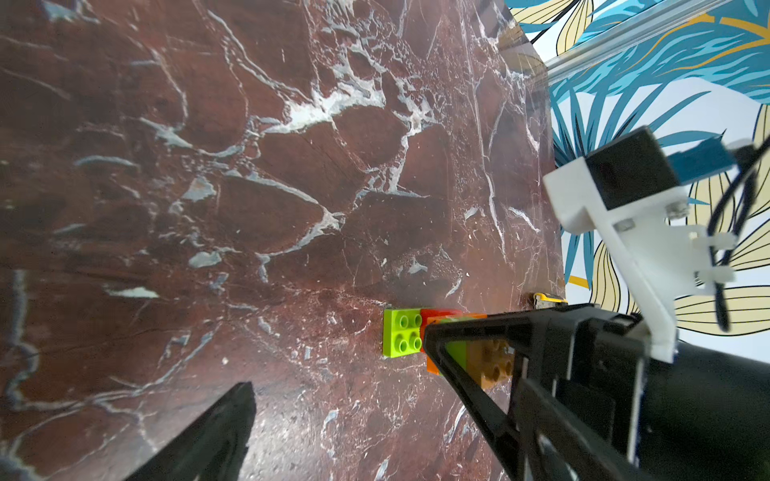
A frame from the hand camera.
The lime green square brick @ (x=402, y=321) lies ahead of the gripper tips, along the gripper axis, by 9.5 cm.
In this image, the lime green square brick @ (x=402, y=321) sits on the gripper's right.
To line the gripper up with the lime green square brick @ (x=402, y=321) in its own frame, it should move 1.4 cm right and 5.7 cm down.
